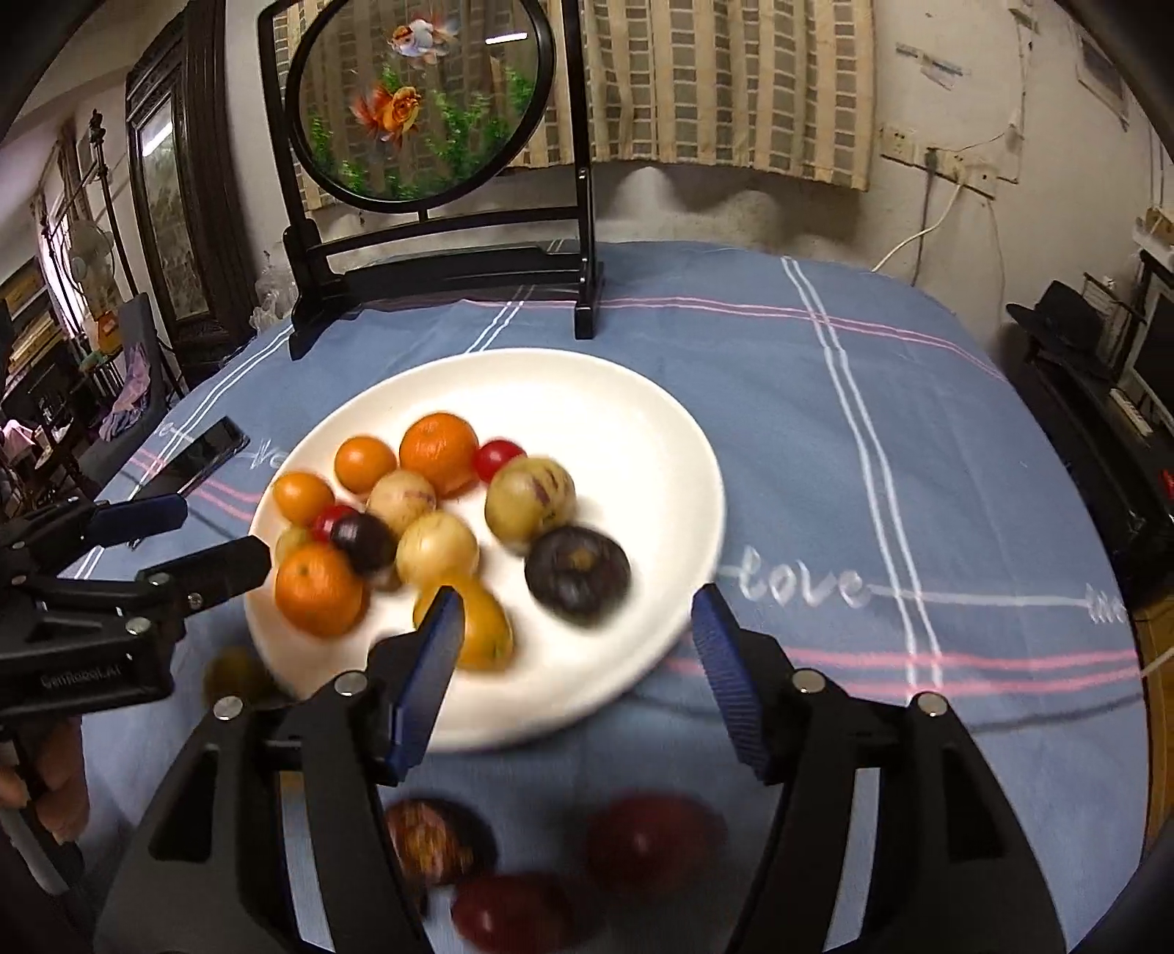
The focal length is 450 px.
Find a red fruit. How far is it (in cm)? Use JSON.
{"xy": [491, 455], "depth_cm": 23.2}
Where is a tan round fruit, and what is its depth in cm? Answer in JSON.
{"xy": [438, 544], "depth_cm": 18.2}
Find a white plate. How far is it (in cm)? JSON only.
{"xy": [642, 465], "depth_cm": 24.2}
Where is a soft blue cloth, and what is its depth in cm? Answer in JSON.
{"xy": [878, 455], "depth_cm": 23.7}
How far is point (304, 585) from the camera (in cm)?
16.9
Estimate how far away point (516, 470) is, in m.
0.196
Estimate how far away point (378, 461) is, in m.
0.234
